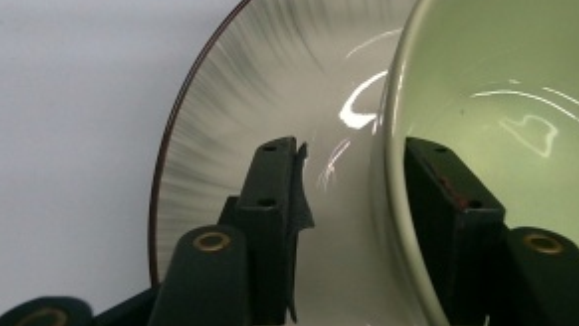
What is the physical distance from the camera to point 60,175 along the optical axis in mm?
130

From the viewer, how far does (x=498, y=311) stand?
69 millimetres

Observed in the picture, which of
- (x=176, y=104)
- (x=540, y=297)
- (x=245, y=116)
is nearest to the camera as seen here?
(x=540, y=297)

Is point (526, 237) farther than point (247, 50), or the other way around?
point (247, 50)

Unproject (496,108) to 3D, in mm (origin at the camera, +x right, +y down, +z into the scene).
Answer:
(65, -17, 133)

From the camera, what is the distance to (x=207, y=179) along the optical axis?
0.121 metres

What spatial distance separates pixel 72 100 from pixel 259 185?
0.274 feet

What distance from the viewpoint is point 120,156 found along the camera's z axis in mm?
133

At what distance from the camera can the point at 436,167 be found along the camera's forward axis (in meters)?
0.085

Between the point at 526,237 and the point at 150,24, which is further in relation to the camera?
the point at 150,24

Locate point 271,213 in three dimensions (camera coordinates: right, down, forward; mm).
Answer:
(-3, 9, 74)

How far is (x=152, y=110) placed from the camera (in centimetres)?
13.7

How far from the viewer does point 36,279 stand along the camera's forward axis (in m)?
0.123

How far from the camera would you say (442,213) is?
0.252 feet

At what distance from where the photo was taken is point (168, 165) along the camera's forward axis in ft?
0.355

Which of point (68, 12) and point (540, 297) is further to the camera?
point (68, 12)

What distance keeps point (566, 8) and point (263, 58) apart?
0.282ft

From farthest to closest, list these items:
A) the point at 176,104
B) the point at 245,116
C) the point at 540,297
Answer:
1. the point at 245,116
2. the point at 176,104
3. the point at 540,297

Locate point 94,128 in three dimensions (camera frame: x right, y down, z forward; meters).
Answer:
(-0.059, -0.011, 0.134)

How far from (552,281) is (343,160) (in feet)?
0.275

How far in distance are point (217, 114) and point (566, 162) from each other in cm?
11.5

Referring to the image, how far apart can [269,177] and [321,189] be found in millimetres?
53
